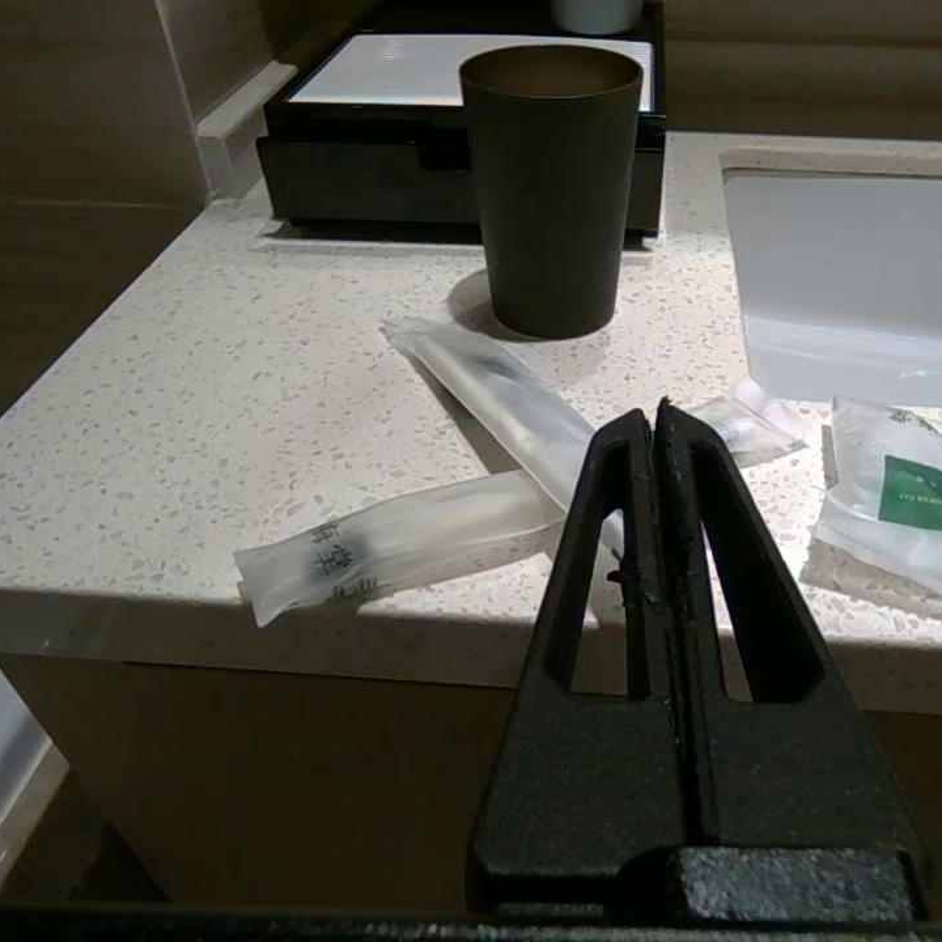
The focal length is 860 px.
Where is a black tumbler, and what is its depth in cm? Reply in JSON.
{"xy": [556, 244], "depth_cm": 36.2}
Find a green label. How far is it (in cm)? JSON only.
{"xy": [923, 505], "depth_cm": 28.6}
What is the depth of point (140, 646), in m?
0.297
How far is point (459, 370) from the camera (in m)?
0.347
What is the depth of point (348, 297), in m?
0.425
